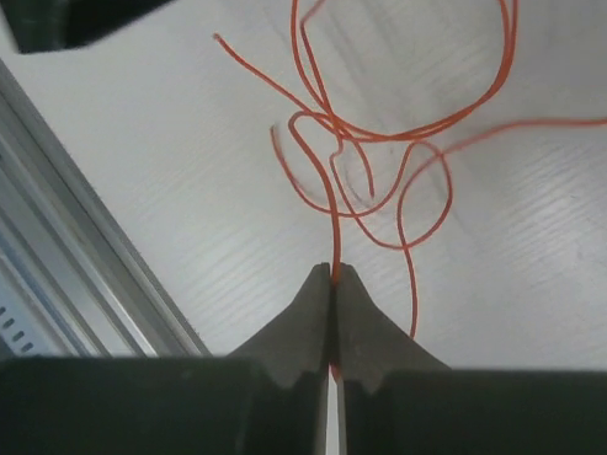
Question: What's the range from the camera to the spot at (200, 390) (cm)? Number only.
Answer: 3.5

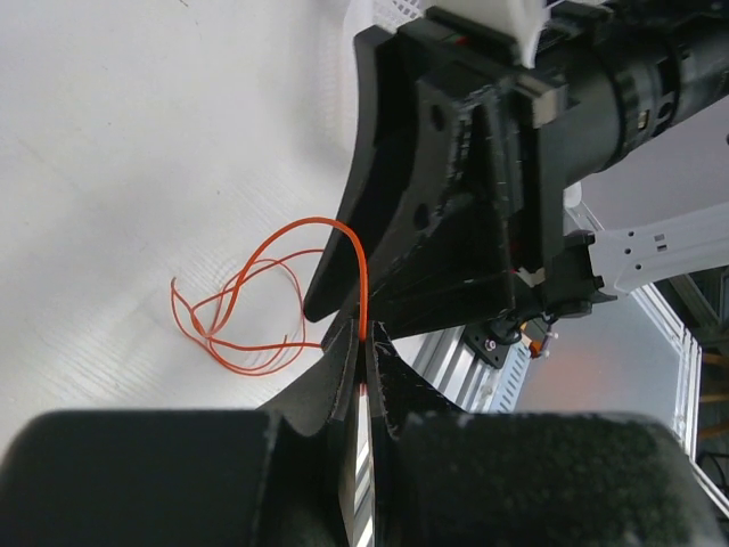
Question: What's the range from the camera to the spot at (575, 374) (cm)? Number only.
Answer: 66.5

